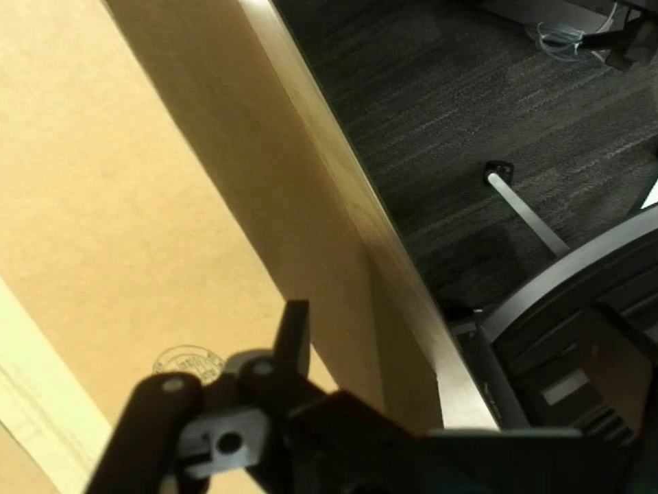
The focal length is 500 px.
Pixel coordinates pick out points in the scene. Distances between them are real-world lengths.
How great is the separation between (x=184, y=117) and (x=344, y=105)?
984 millimetres

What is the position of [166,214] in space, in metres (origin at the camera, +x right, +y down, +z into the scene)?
(-0.084, -0.017, 0.264)

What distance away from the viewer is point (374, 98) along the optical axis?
46.59 inches

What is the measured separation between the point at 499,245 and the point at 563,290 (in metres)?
0.54

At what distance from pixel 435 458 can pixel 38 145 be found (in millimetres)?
257

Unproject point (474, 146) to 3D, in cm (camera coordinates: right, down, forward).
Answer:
(34.9, -24.1, 119.2)

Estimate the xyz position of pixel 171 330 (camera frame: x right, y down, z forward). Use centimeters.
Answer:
(-8.9, 4.7, 28.7)

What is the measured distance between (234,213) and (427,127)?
1.01 meters

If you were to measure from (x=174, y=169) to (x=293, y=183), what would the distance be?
0.14 meters

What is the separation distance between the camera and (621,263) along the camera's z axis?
0.71 m

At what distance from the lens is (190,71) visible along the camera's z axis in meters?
0.29

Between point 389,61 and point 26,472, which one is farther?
point 389,61

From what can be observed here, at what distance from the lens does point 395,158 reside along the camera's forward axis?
1.23 meters

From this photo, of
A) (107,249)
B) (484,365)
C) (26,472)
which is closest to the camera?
(107,249)

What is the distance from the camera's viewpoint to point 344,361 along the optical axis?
1.048 ft

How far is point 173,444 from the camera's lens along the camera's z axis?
9.2 cm

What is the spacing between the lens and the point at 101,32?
0.24m

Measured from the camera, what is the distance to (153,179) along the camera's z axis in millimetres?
259

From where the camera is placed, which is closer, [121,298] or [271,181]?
[121,298]

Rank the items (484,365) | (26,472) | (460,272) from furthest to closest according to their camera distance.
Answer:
(460,272)
(484,365)
(26,472)

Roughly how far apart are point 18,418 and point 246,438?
271 millimetres

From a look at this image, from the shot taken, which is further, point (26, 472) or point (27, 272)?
point (26, 472)

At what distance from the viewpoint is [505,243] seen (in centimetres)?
126.0
